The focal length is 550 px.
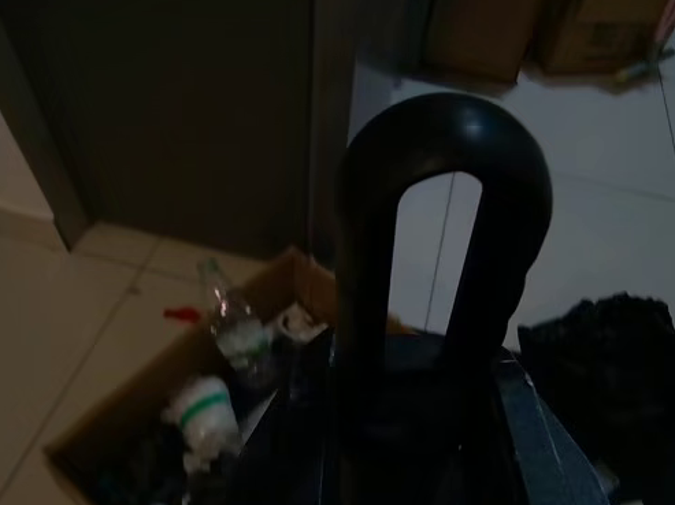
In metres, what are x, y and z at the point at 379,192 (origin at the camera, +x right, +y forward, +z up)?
(0.005, 0.069, 0.008)

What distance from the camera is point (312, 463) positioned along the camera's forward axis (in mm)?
68

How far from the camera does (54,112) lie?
33.37 inches

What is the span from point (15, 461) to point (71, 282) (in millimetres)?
301

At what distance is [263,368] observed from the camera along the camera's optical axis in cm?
71.3

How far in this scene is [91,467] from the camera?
646mm

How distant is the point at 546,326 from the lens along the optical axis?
0.835 metres

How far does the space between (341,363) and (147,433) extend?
0.676 meters

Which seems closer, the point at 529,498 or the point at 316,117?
the point at 529,498

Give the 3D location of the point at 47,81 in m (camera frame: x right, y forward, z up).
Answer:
(-0.416, 0.806, 0.245)

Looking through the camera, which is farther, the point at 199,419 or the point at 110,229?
the point at 110,229

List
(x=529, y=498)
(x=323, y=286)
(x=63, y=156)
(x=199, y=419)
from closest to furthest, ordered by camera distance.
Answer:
(x=529, y=498), (x=199, y=419), (x=323, y=286), (x=63, y=156)

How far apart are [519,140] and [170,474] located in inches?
26.68

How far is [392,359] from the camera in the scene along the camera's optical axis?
8.8 centimetres

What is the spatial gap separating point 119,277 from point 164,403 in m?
0.333

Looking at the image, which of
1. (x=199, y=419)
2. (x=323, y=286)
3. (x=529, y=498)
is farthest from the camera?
(x=323, y=286)

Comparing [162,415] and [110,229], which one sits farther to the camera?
[110,229]

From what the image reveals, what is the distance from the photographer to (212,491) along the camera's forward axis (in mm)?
610

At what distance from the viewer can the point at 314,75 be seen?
0.672 m

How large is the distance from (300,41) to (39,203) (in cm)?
53.9

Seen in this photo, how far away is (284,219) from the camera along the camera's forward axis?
87.3cm

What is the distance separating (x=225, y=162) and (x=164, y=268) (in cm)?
25.6

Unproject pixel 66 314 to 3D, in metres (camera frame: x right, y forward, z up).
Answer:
(-0.442, 0.898, -0.101)
